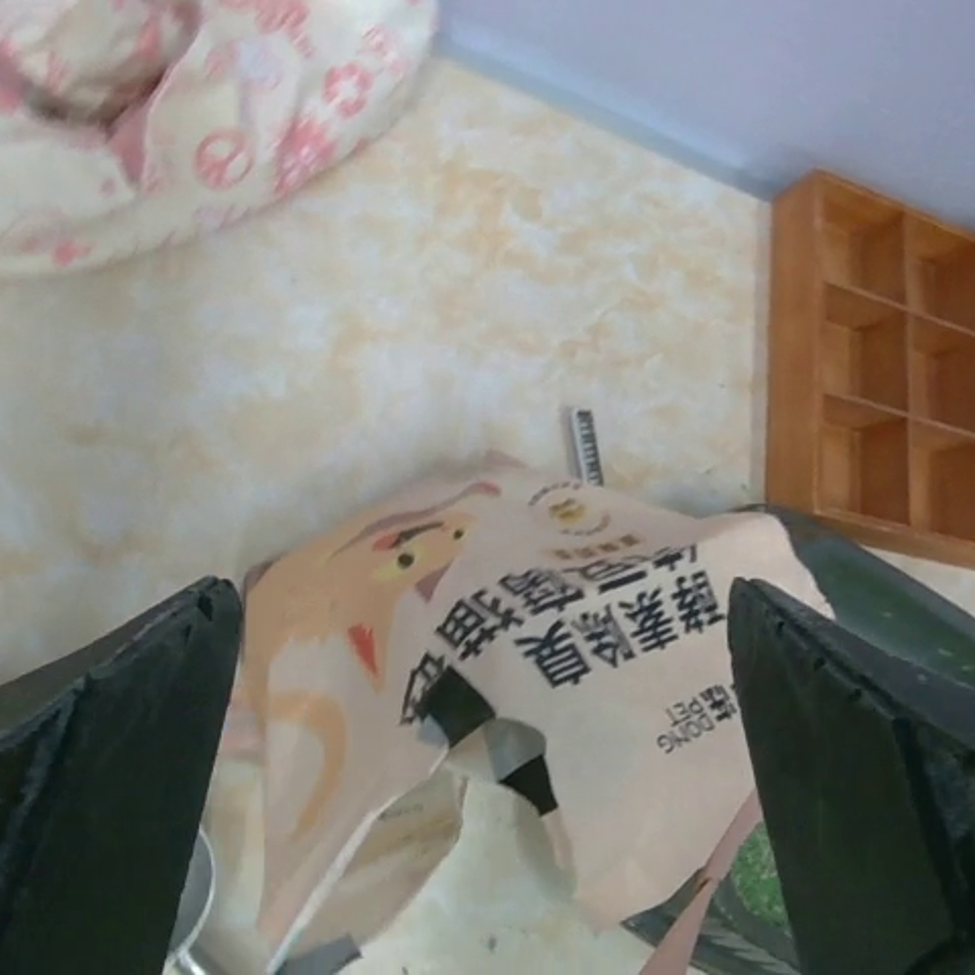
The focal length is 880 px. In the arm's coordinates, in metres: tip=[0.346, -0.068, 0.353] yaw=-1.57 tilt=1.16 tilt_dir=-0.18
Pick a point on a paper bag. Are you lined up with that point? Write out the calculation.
Paper bag: pixel (512, 598)
Where the gripper would land if lowered straight down: (223, 676)
Error right in the picture ~ 0.075 m
Error up in the picture ~ 0.022 m
Picture right, in the arm's axes = (cos(yaw), sin(yaw)) = (cos(-1.57), sin(-1.57)) = (0.001, -1.000)
Picture up, in the arm's axes = (-sin(yaw), cos(yaw)) = (1.000, 0.001)
Move = error right * picture right + error up * picture up = 0.075 * (0.001, -1.000) + 0.022 * (1.000, 0.001) = (0.022, -0.075) m
Goal = tip + move = (0.346, -0.068) + (0.022, -0.075) = (0.368, -0.143) m
Length of the move = sqrt(0.022**2 + (-0.075)**2) = 0.078 m
Lined up (within 0.02 m)? 0.078 >= 0.02, so no
